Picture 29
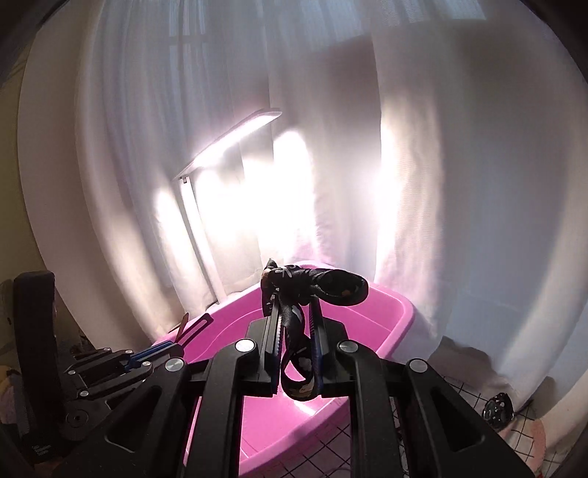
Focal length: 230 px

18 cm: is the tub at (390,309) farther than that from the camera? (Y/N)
Y
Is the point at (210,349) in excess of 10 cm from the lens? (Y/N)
Y
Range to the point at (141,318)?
45 cm
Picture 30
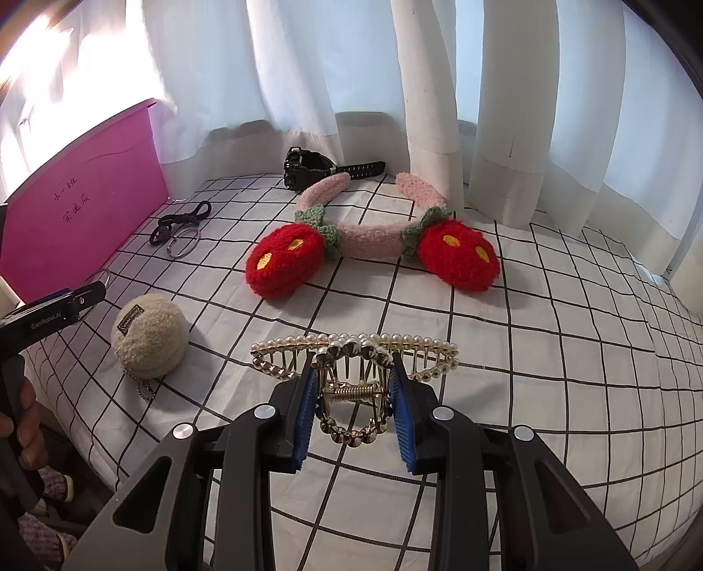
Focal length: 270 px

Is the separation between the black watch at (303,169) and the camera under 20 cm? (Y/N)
N
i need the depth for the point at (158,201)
34 cm
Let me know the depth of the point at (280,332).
18 cm
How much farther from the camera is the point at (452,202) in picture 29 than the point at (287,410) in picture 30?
10 cm
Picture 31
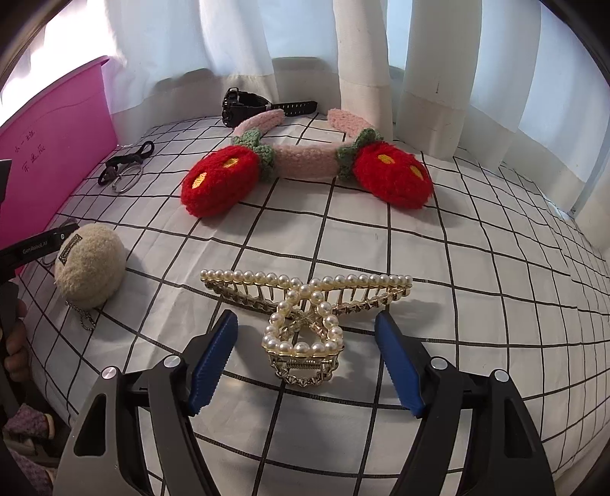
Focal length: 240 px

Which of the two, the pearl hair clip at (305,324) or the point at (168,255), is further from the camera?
the point at (168,255)
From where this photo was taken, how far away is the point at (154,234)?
16 cm
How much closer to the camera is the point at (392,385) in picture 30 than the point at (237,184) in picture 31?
5 cm
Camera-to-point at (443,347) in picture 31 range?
11 cm
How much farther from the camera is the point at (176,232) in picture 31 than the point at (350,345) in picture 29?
8 cm
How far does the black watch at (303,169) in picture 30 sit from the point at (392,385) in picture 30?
27 cm
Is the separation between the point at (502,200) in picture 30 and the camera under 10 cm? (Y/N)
N
